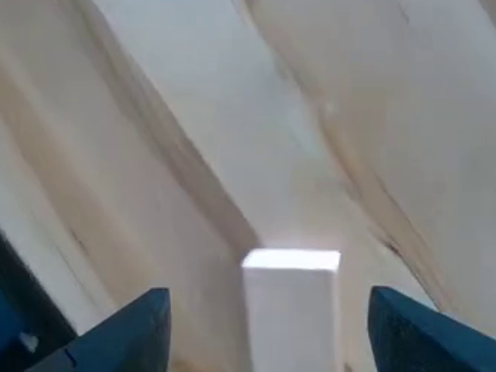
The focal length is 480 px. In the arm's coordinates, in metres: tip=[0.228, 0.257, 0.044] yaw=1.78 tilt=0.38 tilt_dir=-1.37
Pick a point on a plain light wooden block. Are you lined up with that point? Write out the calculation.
Plain light wooden block: pixel (287, 274)
Where the gripper would land: (322, 230)
Error right in the picture: about -0.009 m
Error up in the picture: about -0.012 m
Picture right, in the arm's axes = (cos(yaw), sin(yaw)) = (cos(1.78), sin(1.78)) = (-0.208, 0.978)
Picture up, in the arm's axes = (-sin(yaw), cos(yaw)) = (-0.978, -0.208)
Move = error right * picture right + error up * picture up = -0.009 * (-0.208, 0.978) + (-0.012) * (-0.978, -0.208) = (0.014, -0.006) m
New position = tip + move = (0.228, 0.257) + (0.014, -0.006) = (0.242, 0.251) m
Distance to move = sqrt(0.014^2 + (-0.006)^2) = 0.015 m
Lined up (within 0.02 m)? 0.015 < 0.02, so yes
